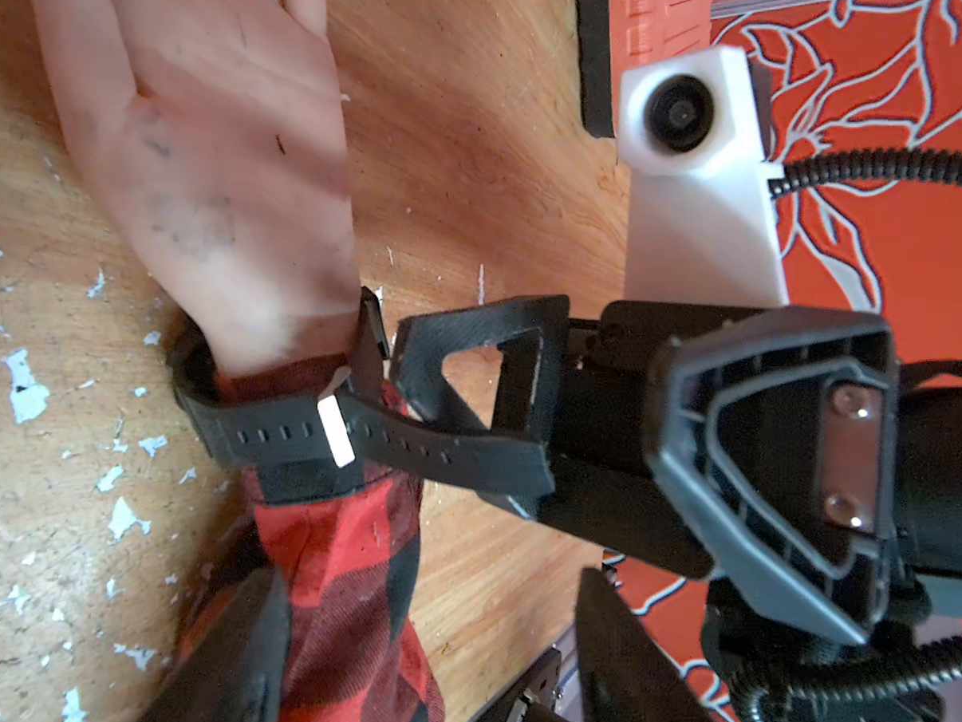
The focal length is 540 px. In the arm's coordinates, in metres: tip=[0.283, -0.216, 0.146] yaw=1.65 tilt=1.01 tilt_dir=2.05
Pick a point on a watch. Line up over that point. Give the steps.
Watch: at (281, 432)
Where the gripper would land: (87, 432)
Error right in the picture ≈ 0.027 m
Error up in the picture ≈ 0.003 m
Picture right, in the arm's axes = (cos(yaw), sin(yaw)) = (cos(1.65), sin(1.65)) = (-0.079, 0.997)
Picture up, in the arm's axes = (-sin(yaw), cos(yaw)) = (-0.997, -0.079)
Move = error right × picture right + error up × picture up = 0.027 × (-0.079, 0.997) + 0.003 × (-0.997, -0.079) = (-0.005, 0.027) m
Goal = tip + move = (0.283, -0.216) + (-0.005, 0.027) = (0.278, -0.189) m
Length of the move = √((-0.005)² + 0.027²) = 0.027 m
Lined up before the move (within 0.02 m)? 0.027 ≥ 0.02, so no
